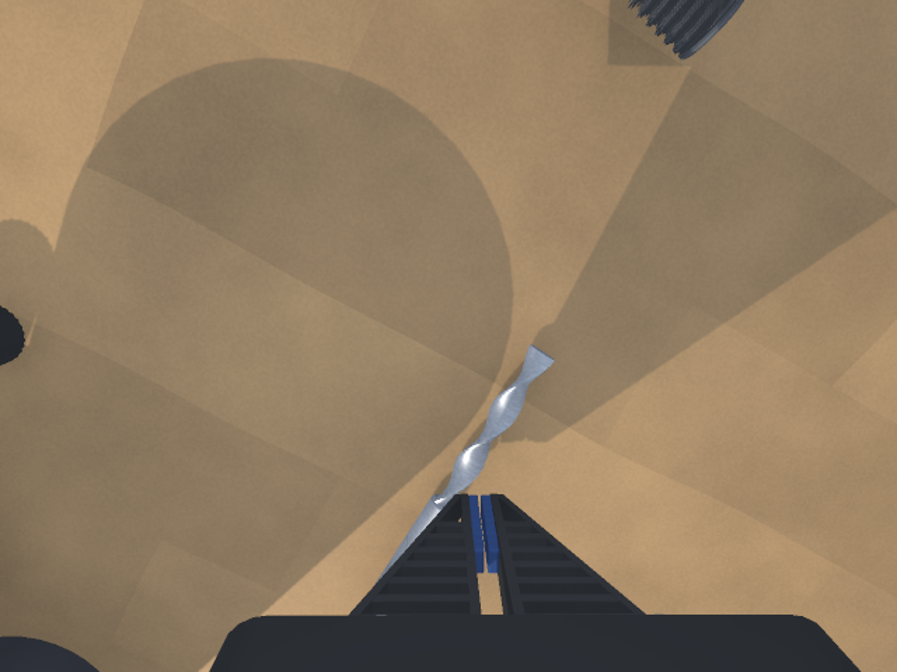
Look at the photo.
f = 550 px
The distance separating the spot at pixel column 275, row 357 from the fingertips is 64 mm.
The hand-frame displacement from the fingertips to the drill bit is 0 mm to the right, 13 mm up and 5 mm forward.
To grasp the spot at pixel column 693, row 200, the jaws have to slide right.
The z-distance from the camera to the spot at pixel column 275, row 185 is 128 mm.
From the hand's current position, the spot at pixel column 275, row 185 is to the left.
In the gripper's frame, the spot at pixel column 275, row 185's up/down displacement from the approach line is 78 mm up.
Counting only the direction the gripper points, the spot at pixel column 693, row 200 is ahead of the jaw tips by 8 mm.
